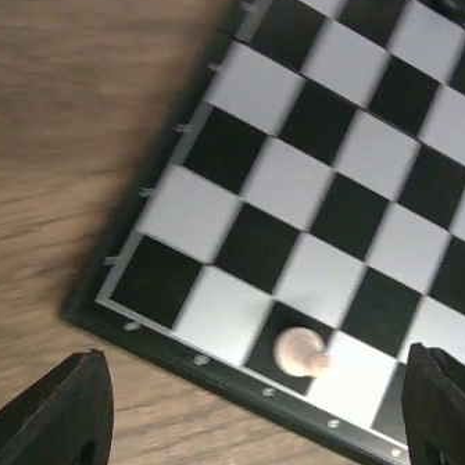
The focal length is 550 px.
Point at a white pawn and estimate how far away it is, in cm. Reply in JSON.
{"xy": [300, 356], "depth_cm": 21.9}
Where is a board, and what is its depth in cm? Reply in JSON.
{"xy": [378, 178], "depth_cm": 25.0}
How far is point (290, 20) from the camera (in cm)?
25.2
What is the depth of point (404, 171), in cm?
25.3
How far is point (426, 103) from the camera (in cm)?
26.0
